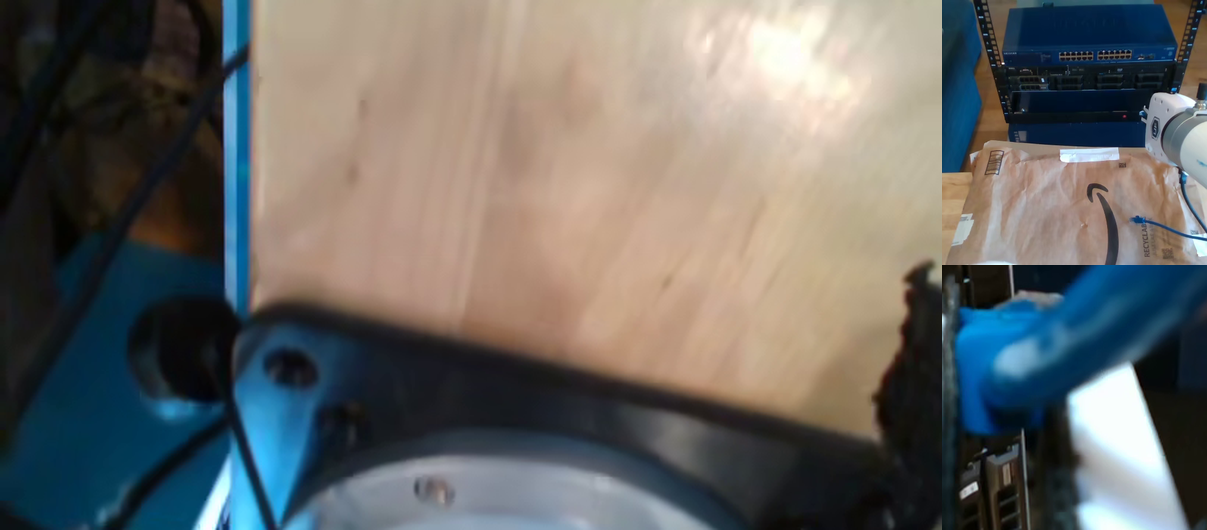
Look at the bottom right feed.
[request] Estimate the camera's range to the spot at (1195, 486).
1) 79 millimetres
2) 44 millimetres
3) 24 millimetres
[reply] 1
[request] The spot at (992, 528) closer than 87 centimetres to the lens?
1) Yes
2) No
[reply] 1
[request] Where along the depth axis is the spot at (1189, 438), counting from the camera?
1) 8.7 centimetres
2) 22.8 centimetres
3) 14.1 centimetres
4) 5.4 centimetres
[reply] 1
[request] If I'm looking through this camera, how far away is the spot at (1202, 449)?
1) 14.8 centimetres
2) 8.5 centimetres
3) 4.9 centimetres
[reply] 2
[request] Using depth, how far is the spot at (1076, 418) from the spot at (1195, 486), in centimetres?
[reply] 1.7 centimetres
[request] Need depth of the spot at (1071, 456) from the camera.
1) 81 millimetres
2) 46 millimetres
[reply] 1
